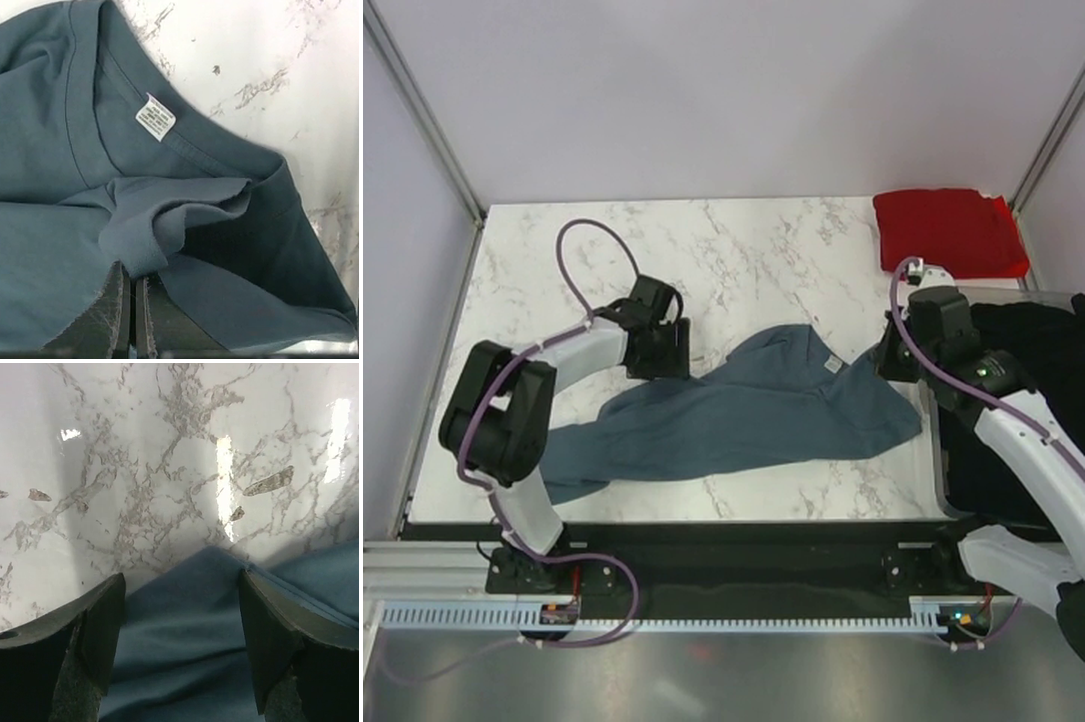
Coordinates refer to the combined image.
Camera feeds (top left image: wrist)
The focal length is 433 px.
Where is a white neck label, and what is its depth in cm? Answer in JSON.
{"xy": [157, 116], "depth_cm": 30.8}
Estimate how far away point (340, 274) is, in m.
0.285
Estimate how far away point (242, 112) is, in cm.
29.6
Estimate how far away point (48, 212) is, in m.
0.321
